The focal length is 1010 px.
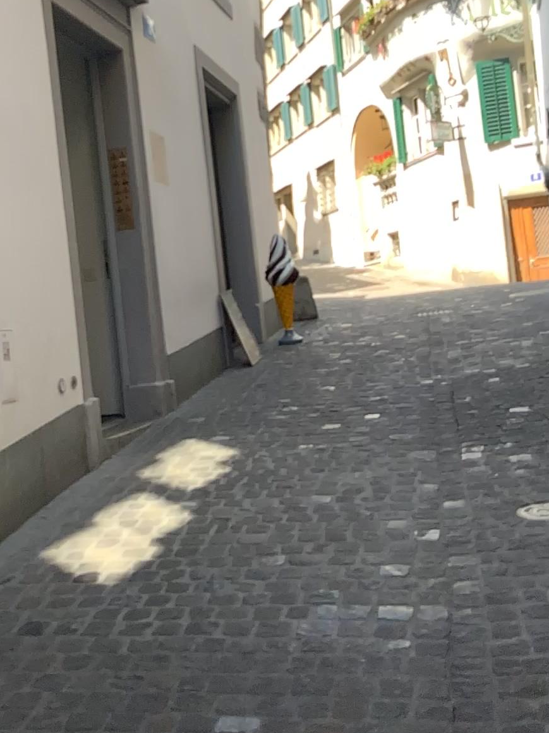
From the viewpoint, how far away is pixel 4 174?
4.34 m

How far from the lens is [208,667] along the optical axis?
2.75 m

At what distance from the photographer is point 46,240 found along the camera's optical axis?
187 inches

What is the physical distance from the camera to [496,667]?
263 cm

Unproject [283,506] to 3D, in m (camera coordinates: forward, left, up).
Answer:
(4.11, -0.04, -0.56)

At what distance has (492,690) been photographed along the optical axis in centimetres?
252

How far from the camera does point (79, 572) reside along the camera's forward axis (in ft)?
11.6

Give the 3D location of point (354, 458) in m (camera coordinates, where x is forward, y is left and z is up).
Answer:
(4.70, -0.37, -0.42)

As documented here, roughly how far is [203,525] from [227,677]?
1282 mm

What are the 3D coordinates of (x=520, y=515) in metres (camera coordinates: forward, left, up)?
(3.66, -0.87, -0.52)

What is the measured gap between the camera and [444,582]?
3.19m

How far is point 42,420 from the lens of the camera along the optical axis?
4.55 metres

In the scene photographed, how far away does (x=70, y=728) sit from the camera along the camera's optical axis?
8.20 feet
